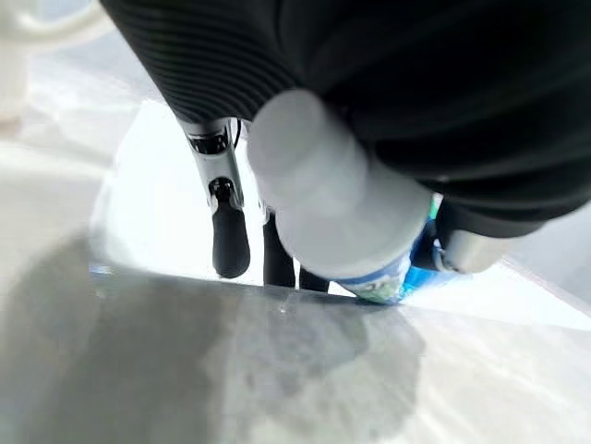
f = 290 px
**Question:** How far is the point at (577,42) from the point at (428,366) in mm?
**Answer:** 128 millimeters.

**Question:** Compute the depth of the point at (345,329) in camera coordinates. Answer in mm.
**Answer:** 124 millimeters.

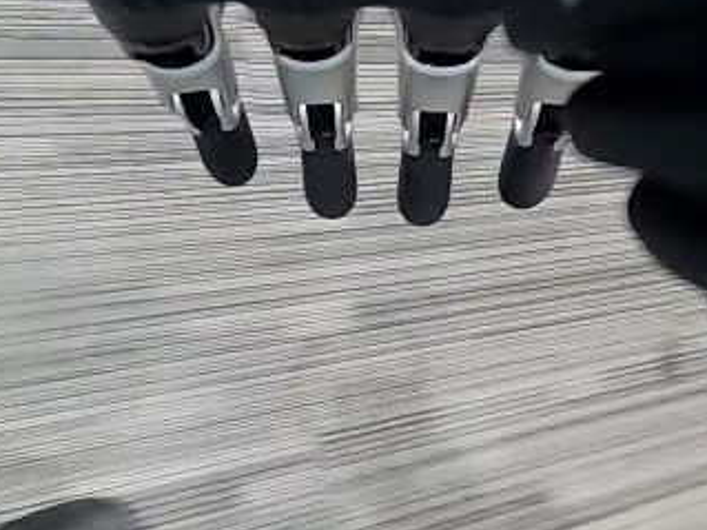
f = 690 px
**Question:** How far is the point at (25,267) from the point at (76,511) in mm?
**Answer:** 200 millimeters.

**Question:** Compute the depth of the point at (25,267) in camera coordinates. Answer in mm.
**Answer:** 585 millimeters.

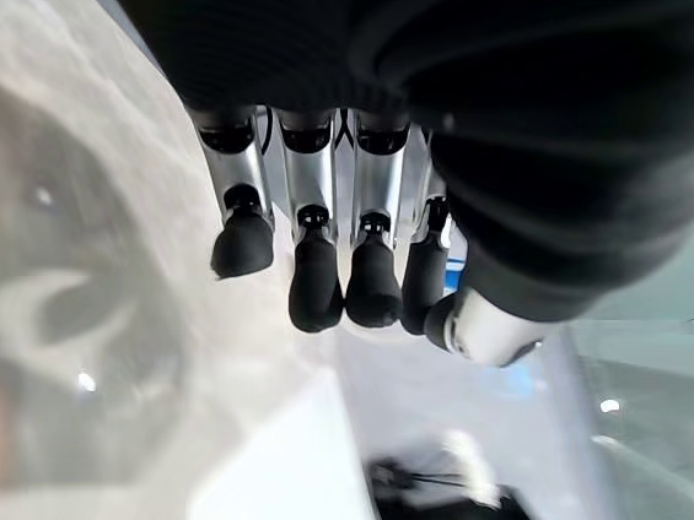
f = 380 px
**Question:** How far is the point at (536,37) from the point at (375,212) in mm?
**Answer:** 96 millimeters.

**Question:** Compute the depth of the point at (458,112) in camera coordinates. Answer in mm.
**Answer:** 57 millimeters.

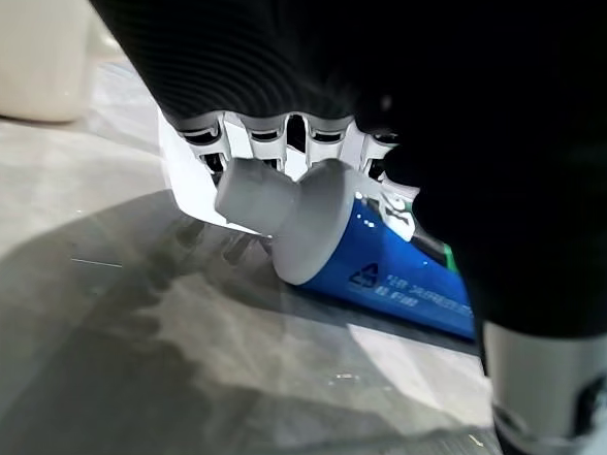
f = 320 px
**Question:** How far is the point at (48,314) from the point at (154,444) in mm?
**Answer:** 47 millimeters.

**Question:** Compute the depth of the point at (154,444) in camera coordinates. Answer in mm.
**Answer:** 82 millimeters.

